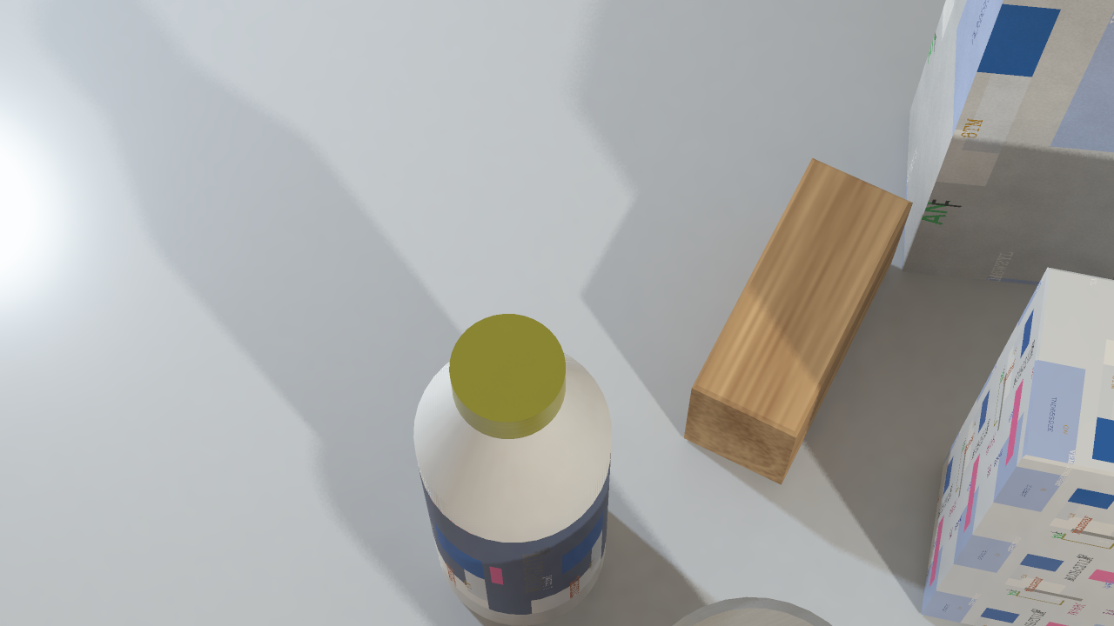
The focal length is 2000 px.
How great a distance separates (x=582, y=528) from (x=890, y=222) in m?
0.155

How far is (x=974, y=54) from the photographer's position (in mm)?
578

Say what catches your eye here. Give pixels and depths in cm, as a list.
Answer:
- block [795, 321]: 63.8 cm

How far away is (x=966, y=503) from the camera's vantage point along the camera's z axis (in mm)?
593

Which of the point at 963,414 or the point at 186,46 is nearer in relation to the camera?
the point at 963,414

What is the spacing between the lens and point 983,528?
560 mm

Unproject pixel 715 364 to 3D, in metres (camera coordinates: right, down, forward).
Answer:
(0.050, 0.016, 0.632)

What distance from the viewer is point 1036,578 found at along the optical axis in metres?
0.591

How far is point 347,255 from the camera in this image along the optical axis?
2.308 ft

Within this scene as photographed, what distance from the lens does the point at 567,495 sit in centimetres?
54.6

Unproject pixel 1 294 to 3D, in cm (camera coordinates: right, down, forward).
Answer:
(-19.4, -0.7, 69.8)

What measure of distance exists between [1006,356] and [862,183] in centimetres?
10.6

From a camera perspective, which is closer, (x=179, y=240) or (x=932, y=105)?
(x=932, y=105)

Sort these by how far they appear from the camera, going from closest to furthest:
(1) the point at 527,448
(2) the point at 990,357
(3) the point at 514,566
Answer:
(1) the point at 527,448
(3) the point at 514,566
(2) the point at 990,357

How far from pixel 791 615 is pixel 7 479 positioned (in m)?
0.286

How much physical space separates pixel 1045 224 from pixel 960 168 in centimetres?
4.7

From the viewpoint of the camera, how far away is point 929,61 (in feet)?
2.238

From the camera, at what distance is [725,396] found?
62.8cm
